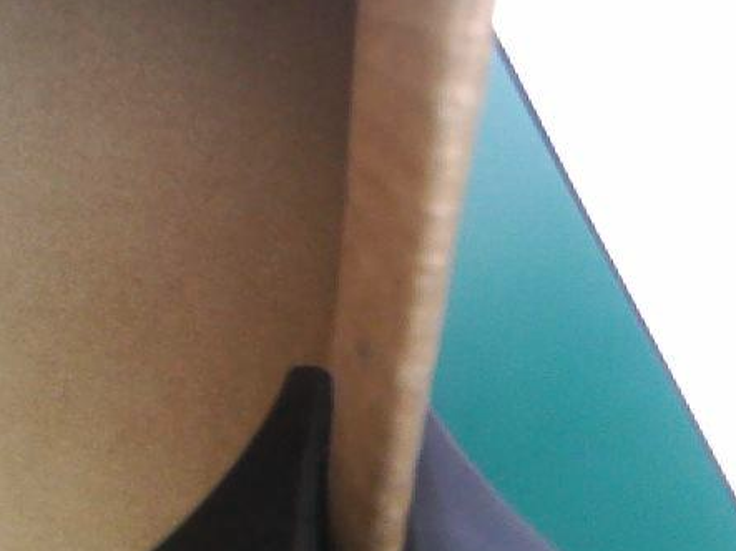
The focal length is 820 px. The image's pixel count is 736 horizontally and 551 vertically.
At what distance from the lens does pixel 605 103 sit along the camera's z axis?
0.269 meters

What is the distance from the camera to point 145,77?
153 millimetres

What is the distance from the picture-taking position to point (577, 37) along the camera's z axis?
0.262 m

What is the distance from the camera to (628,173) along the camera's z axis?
27.6 cm

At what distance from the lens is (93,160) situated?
0.157 metres

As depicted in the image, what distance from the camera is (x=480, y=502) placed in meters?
0.086

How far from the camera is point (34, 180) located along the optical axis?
0.157 metres

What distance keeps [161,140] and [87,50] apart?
2.1cm

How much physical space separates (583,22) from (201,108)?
6.08 inches

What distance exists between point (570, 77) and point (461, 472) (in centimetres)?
20.0

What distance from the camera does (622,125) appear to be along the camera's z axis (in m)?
0.272

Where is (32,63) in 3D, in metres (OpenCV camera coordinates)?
(-0.063, -0.040, 0.151)

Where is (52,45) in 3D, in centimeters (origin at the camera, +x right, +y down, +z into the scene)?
(-5.9, -4.3, 15.0)

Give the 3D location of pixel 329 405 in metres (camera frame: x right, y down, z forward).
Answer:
(-0.005, 0.016, 0.106)

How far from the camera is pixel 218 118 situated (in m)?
0.157
